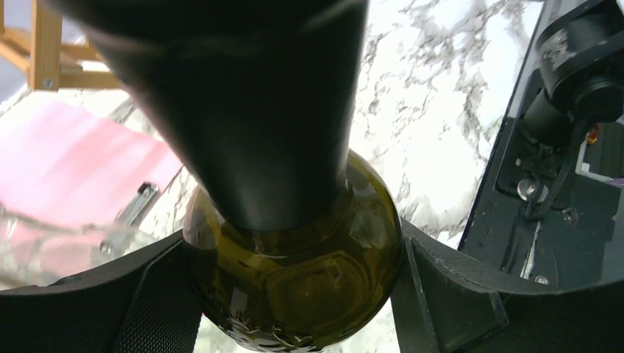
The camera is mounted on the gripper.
Q: Distance of pixel <381, 257> from the lens?
A: around 10.1cm
Q: What's the depth to pixel <374, 246>?
A: around 10.0cm
Q: does the camera sit more than 9.2cm from pixel <213, 150>
(yes/no)
A: no
Q: Which is nearer to the camera, would you say: pixel <274, 304> or pixel <129, 59>?
A: pixel <129, 59>
Q: Please determine how far apart pixel <274, 304> and pixel <473, 151> are.
A: around 35.9cm
Q: Camera distance of pixel <438, 83>?
A: around 43.9cm
Q: Measure pixel <438, 83> to pixel <374, 246>, straight line.
A: around 40.3cm
Q: What is the true 3D distance from pixel <213, 150> to pixel <129, 59>?
A: around 2.0cm
